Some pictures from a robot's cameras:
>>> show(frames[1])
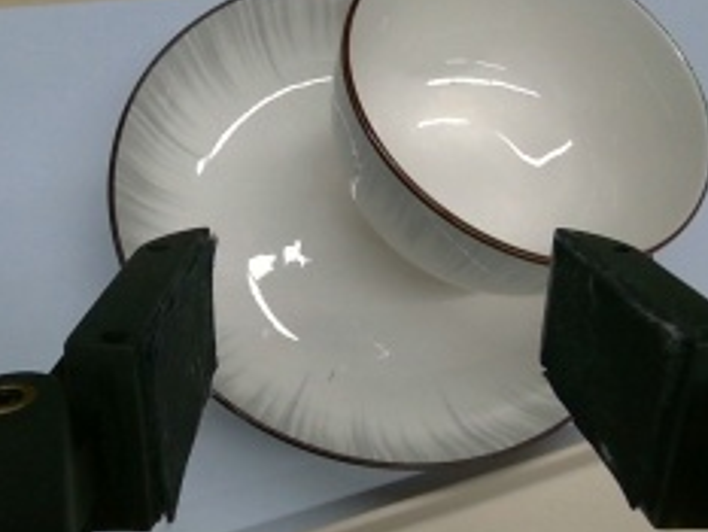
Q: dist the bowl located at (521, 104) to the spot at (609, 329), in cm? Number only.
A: 16.6
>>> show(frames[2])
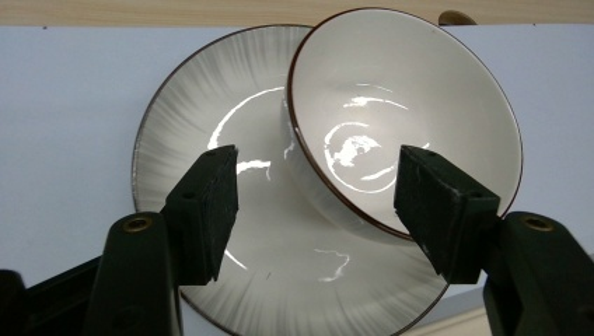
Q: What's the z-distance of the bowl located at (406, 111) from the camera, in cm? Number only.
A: 18.0
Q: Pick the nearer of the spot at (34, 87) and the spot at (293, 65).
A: spot at (293, 65)
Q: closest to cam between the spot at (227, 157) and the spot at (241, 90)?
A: spot at (227, 157)
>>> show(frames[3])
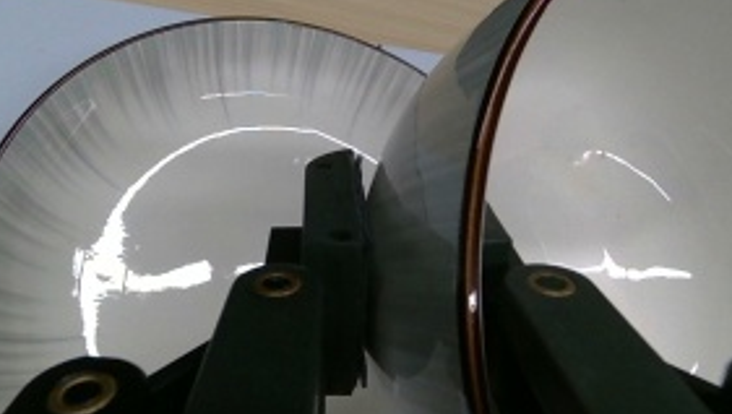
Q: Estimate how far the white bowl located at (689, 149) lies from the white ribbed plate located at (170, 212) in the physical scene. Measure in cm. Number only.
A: 15.6
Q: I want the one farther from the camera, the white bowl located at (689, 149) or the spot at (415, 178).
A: white bowl located at (689, 149)
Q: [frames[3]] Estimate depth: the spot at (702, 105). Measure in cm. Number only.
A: 16.0
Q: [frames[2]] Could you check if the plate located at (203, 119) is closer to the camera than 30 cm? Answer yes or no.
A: yes
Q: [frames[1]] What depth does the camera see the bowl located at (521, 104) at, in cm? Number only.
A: 24.0
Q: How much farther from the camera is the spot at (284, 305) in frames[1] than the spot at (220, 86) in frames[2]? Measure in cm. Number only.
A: 3.8
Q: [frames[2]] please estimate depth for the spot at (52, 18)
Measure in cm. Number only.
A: 21.4
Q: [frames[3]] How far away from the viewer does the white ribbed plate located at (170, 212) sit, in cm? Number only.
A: 17.4
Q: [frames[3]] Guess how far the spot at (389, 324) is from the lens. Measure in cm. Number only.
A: 8.7
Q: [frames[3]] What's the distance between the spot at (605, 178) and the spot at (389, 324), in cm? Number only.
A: 10.9
